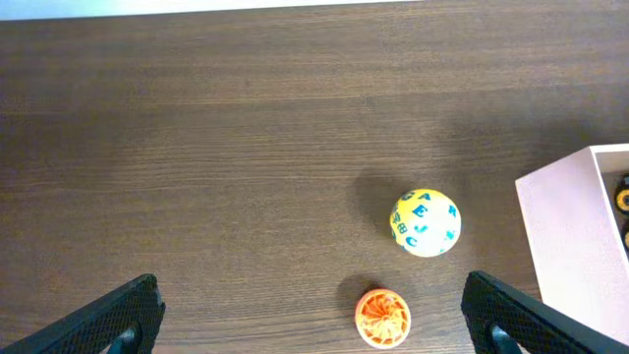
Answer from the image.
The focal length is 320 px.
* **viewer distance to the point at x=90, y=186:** 0.367 meters
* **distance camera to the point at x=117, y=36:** 0.430 meters
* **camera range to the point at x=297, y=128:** 0.387 meters
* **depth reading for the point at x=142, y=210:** 0.358 meters
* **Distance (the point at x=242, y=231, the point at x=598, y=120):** 0.447 meters
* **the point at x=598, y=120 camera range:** 0.387 meters
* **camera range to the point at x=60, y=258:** 0.343 meters
